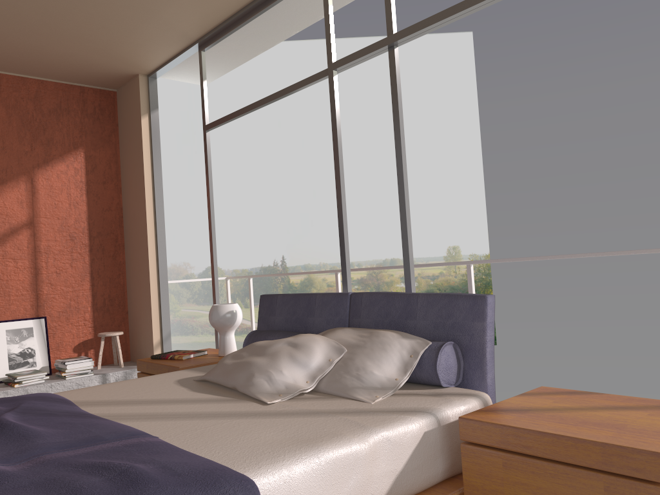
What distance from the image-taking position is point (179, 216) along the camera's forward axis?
73.8 ft

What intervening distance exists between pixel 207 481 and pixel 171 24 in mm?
4128

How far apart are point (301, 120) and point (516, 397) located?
70.6 ft

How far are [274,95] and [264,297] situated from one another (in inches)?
61.9

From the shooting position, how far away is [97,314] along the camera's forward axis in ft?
19.1

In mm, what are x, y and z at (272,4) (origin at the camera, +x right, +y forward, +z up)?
(-429, 4254, 1806)

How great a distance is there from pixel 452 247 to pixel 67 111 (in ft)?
61.3

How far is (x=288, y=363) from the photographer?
2486 millimetres

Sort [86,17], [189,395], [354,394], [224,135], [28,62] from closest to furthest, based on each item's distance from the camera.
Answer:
[354,394], [189,395], [86,17], [28,62], [224,135]

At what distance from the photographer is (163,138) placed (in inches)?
889

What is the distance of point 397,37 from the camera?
10.8ft

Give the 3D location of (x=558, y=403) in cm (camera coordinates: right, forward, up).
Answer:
(80, 200, -55)

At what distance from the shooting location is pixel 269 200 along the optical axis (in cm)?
2264

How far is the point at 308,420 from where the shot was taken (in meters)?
1.98

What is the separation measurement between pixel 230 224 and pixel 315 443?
21246 millimetres

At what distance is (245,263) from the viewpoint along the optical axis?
2250 cm

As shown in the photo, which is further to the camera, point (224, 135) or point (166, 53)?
point (224, 135)

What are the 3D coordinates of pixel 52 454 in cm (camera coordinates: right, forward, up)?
(-82, 168, -61)

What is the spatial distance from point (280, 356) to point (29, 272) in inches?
154

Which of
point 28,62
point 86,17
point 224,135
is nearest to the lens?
point 86,17

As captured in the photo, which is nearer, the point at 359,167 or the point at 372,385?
the point at 372,385

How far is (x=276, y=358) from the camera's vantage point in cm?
254

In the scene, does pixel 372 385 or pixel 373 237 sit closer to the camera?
pixel 372 385
